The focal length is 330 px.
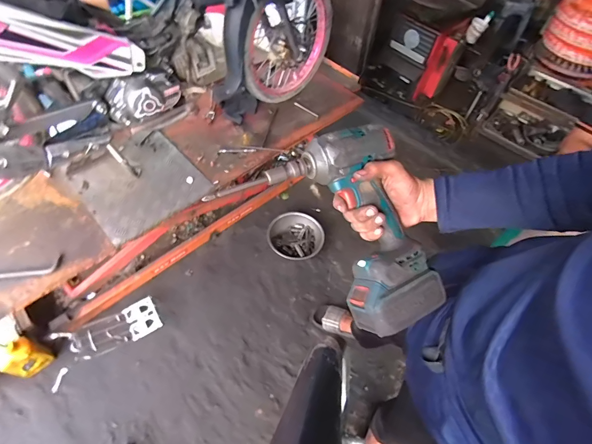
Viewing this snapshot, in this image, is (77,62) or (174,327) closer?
(77,62)

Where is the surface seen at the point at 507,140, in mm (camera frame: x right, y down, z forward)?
(1408, -541, 2173)

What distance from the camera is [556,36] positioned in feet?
7.034

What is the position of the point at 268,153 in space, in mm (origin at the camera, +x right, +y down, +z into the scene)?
(-115, -288, 1381)

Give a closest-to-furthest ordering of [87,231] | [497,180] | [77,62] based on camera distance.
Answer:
[497,180]
[77,62]
[87,231]

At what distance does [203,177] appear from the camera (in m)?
1.268

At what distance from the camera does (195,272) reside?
146.4cm

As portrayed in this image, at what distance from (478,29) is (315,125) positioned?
1.668 meters

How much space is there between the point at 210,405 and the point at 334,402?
70.3 centimetres

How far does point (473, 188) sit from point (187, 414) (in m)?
1.230

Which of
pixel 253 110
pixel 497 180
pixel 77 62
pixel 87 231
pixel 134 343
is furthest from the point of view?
pixel 253 110

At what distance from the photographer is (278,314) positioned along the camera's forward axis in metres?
1.398

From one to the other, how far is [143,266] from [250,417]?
2.591 feet

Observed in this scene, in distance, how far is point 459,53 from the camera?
2275mm

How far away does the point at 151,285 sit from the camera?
1409 millimetres

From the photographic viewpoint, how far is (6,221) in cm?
106.1

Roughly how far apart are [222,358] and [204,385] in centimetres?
11.1

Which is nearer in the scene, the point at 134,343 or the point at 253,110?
the point at 134,343

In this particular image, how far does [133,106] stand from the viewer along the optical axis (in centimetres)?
100.5

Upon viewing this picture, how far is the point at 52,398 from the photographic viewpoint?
1.162 metres

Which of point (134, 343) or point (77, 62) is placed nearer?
point (77, 62)

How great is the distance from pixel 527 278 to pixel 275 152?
1.163m

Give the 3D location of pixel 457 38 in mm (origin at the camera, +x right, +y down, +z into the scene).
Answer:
(1079, -1228, 2189)
